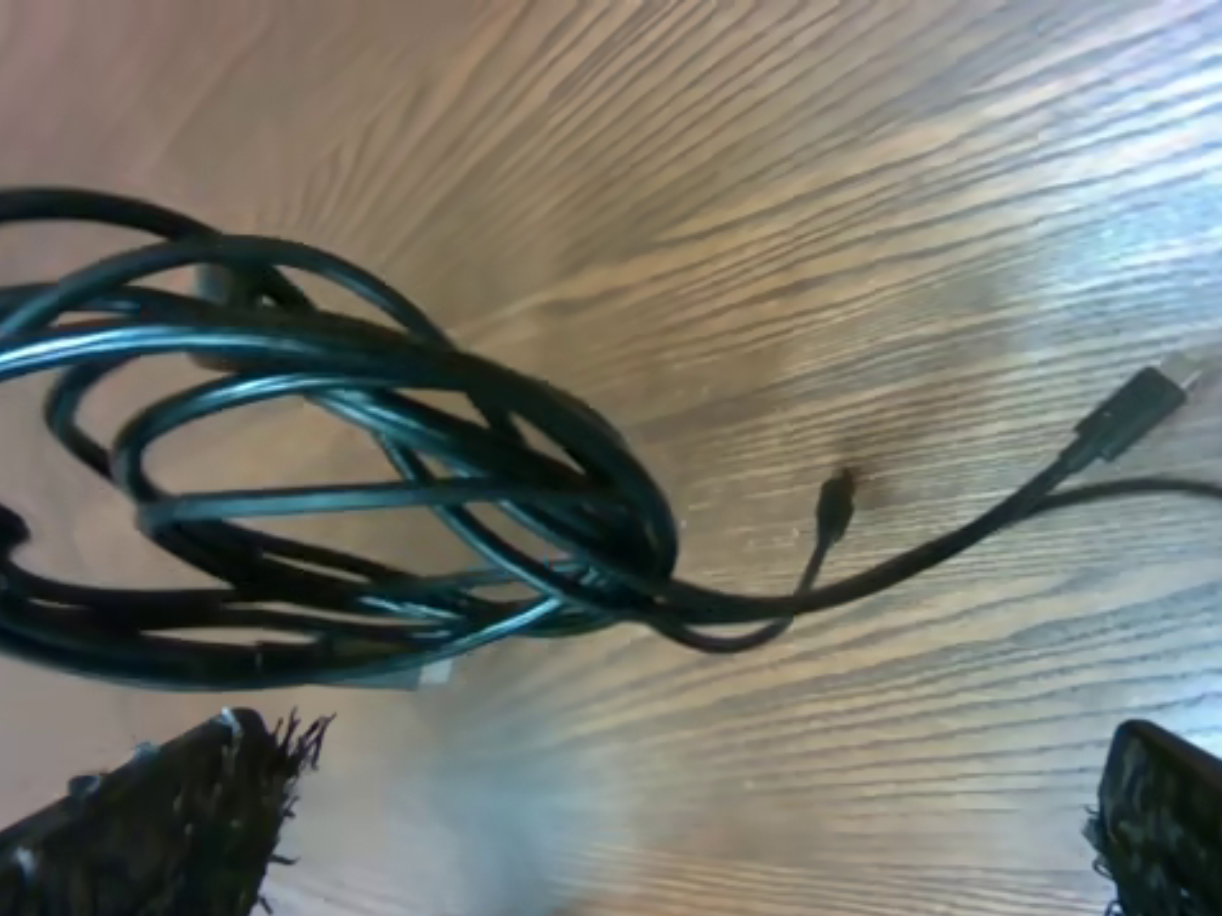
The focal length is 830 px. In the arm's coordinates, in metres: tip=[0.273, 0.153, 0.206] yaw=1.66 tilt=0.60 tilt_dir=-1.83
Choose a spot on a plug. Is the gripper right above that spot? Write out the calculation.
Plug: at (1141, 404)
Spot straight below the gripper: (1062, 435)
Offset right in the image ≈ 0.022 m
Offset up in the image ≈ 0.013 m
Image right, in the arm's axes = (cos(yaw), sin(yaw)) = (cos(1.66), sin(1.66)) = (-0.089, 0.996)
Image up, in the arm's axes = (-sin(yaw), cos(yaw)) = (-0.996, -0.089)
Move = offset right · image right + offset up · image up = 0.022 · (-0.089, 0.996) + 0.013 · (-0.996, -0.089) = (-0.015, 0.021) m
Goal = tip + move = (0.273, 0.153) + (-0.015, 0.021) = (0.258, 0.174) m
Distance to move = √((-0.015)² + 0.021²) = 0.026 m
Lined up (within 0.02 m)? 0.026 ≥ 0.02, so no
